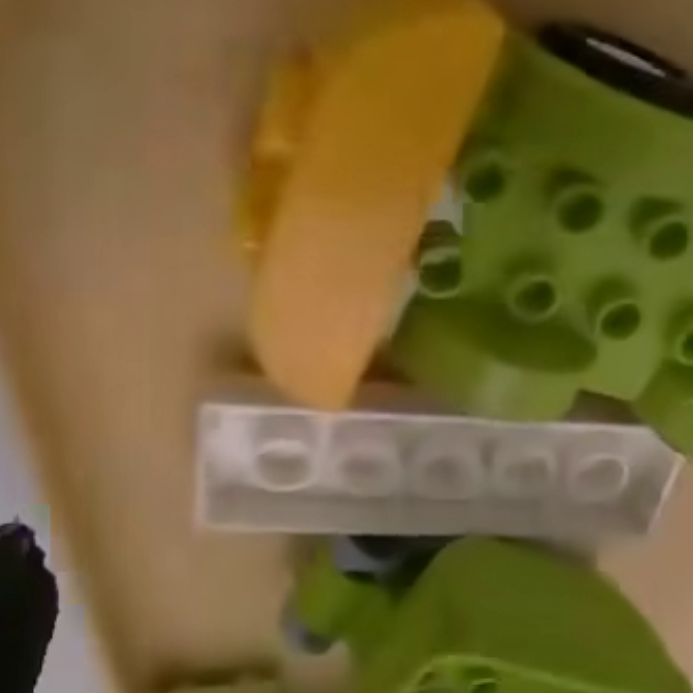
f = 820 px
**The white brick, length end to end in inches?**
roughly 3.8in

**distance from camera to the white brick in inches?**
roughly 6.4in

